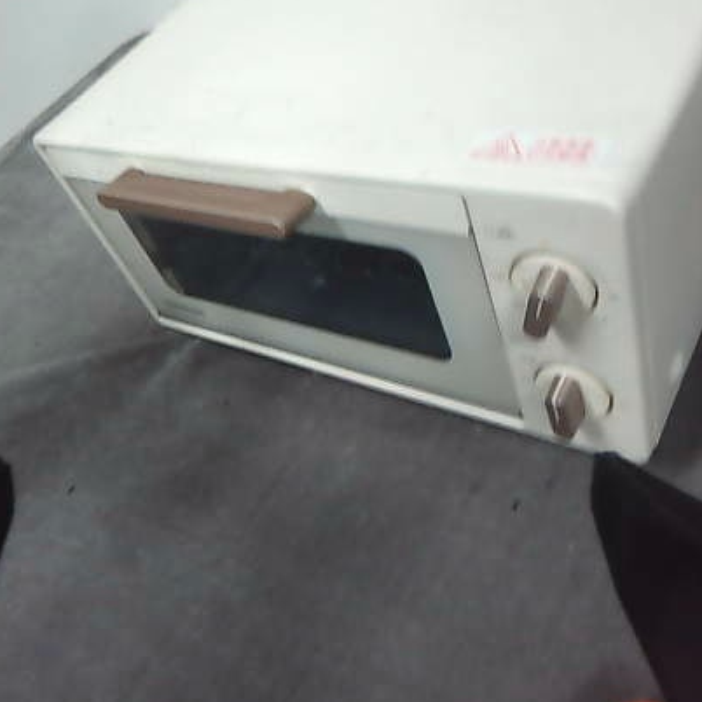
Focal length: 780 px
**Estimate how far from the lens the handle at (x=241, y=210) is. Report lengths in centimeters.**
38.0 centimetres

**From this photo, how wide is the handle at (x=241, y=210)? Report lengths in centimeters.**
2.2 centimetres

